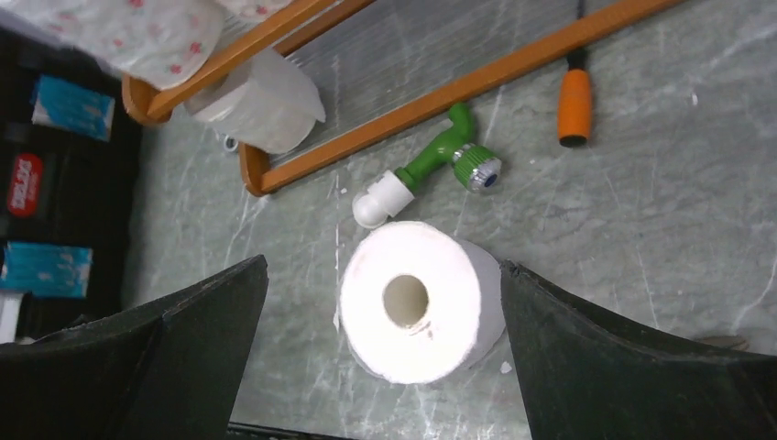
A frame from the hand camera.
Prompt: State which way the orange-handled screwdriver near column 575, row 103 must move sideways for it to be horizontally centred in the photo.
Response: Left

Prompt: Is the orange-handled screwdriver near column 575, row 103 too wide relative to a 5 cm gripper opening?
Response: No

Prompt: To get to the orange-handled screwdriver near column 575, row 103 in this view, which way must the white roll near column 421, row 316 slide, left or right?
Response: Right

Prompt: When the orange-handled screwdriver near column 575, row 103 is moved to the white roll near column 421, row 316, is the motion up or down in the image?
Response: Down

